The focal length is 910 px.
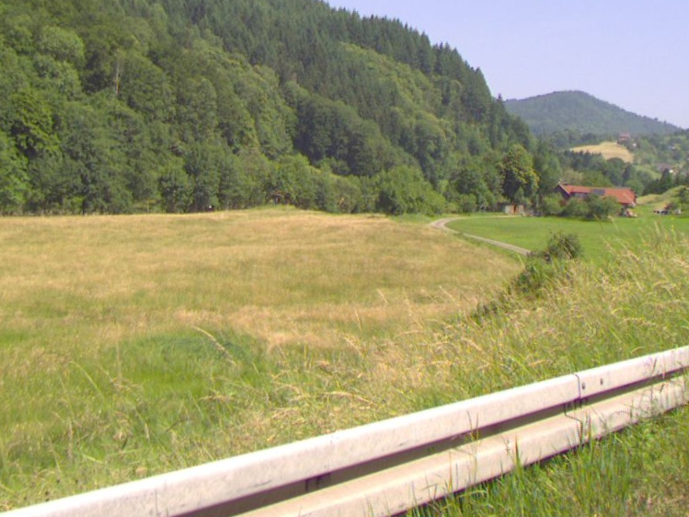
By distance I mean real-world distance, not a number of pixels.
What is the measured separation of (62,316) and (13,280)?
457 inches

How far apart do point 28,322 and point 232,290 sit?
60.8 feet

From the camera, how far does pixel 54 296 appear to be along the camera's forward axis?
2012 inches

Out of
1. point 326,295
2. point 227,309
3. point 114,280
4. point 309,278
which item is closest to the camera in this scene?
point 227,309

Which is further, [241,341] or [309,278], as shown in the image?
[309,278]

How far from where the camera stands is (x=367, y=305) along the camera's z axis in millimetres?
62904

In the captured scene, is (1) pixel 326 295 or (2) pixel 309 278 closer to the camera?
(1) pixel 326 295

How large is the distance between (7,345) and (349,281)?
36.1 m

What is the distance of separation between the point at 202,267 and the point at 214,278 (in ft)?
22.5

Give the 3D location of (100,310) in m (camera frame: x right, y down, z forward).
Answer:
(-13.31, 2.84, 49.02)

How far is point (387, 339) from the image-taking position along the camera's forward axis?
47095 mm

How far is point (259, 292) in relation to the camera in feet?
200

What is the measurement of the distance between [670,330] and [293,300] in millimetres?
53380

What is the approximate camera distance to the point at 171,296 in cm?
5542

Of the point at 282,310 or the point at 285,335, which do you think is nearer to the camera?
the point at 285,335

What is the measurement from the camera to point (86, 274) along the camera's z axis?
6211 centimetres

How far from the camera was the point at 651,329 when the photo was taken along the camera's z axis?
8.86 m

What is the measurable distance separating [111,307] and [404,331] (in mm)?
15729

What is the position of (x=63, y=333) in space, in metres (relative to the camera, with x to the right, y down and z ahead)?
(-13.55, 3.57, 43.08)

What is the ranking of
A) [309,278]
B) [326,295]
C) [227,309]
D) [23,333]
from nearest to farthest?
1. [23,333]
2. [227,309]
3. [326,295]
4. [309,278]

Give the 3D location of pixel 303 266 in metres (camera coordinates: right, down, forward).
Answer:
(-3.56, 0.65, 75.85)

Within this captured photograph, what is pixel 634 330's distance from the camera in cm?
874

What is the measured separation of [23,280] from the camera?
5968 centimetres
